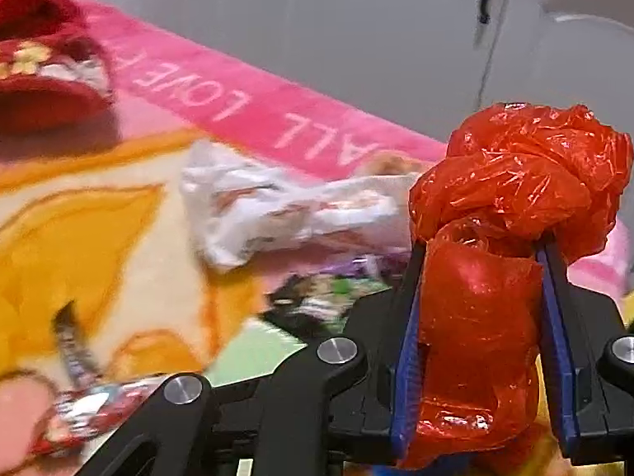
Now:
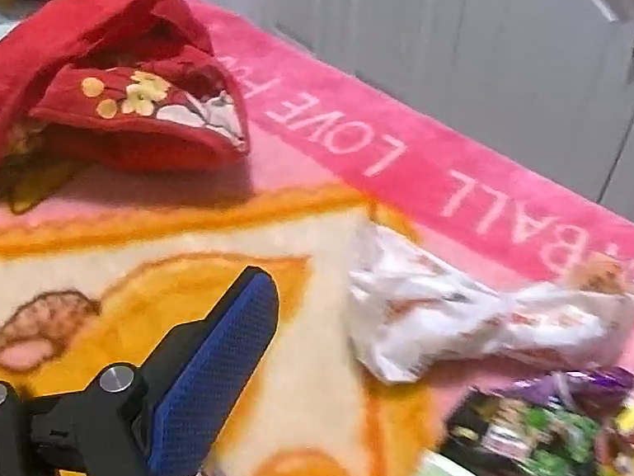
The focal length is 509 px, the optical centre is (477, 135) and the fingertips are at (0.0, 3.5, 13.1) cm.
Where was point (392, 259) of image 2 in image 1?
[218, 161]
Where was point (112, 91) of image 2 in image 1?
[4, 55]
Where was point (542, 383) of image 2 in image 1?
[350, 264]
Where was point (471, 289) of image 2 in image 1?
[283, 181]
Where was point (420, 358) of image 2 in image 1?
[245, 243]
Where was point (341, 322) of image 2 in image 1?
[187, 230]
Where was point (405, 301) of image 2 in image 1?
[228, 193]
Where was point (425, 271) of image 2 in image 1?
[243, 167]
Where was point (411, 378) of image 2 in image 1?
[240, 262]
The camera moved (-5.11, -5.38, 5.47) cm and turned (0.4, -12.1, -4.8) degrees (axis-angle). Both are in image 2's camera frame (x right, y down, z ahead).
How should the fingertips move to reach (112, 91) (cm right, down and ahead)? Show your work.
Same point in image 1: (4, 55)
Lens distortion: too large to triangulate
Estimated depth ≈ 25.5 cm
Right of the camera ≈ -22.6 cm
Down from the camera ≈ -2.7 cm
Offset = (right, down, depth) − fingertips = (-22.6, -2.7, 25.5) − (0.0, 3.5, 13.1) = (-22.6, -6.2, 12.4) cm
Would closing now pinch that exact spot? no
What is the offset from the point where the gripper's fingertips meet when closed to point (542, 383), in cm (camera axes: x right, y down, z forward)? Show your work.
Same point in image 1: (350, 264)
Lens distortion: too large to triangulate
Estimated depth ≈ 23.9 cm
Right of the camera ≈ 3.3 cm
Down from the camera ≈ 12.8 cm
Offset = (right, down, depth) − fingertips = (3.3, 12.8, 23.9) − (0.0, 3.5, 13.1) = (3.3, 9.3, 10.8) cm
Would closing now pinch that exact spot? no
